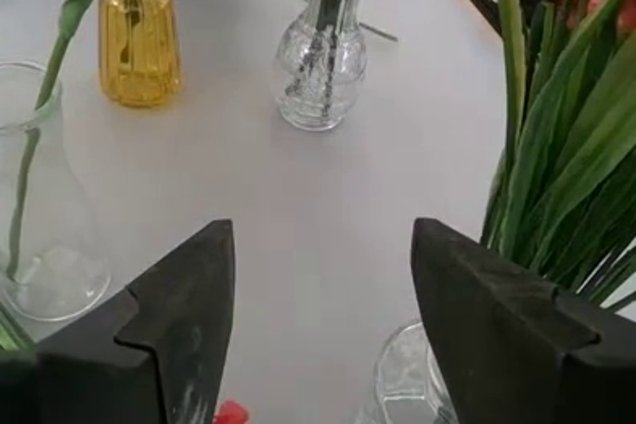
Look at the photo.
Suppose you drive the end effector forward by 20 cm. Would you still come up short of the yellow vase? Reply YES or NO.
YES
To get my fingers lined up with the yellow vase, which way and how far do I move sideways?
Left: 11.5 cm
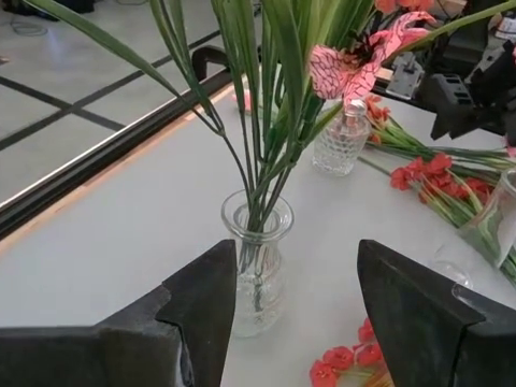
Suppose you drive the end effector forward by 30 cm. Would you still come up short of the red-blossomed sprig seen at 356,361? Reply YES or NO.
NO
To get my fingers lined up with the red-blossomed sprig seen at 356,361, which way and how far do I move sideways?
Right: 7.0 cm
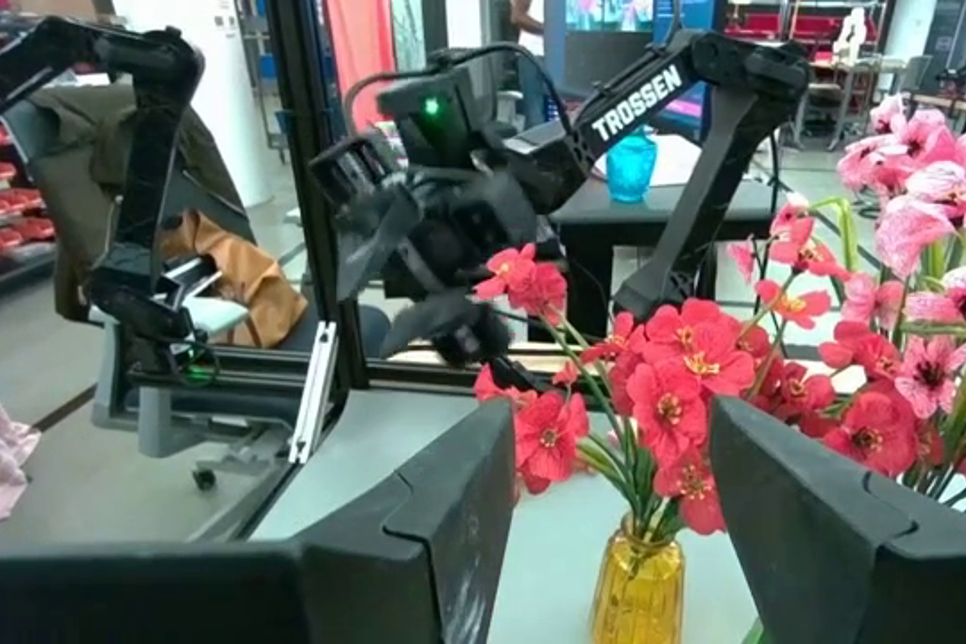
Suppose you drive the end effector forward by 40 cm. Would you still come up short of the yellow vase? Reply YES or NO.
NO
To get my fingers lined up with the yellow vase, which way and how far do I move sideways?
Right: 4.1 cm
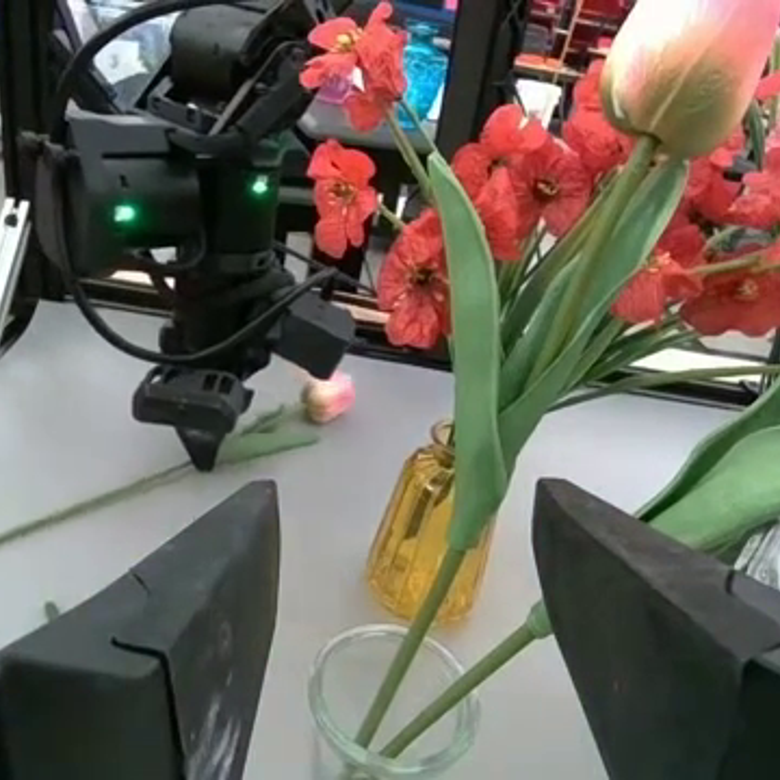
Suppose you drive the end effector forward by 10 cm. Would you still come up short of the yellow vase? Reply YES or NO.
YES
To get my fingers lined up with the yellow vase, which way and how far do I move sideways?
Right: 2.7 cm
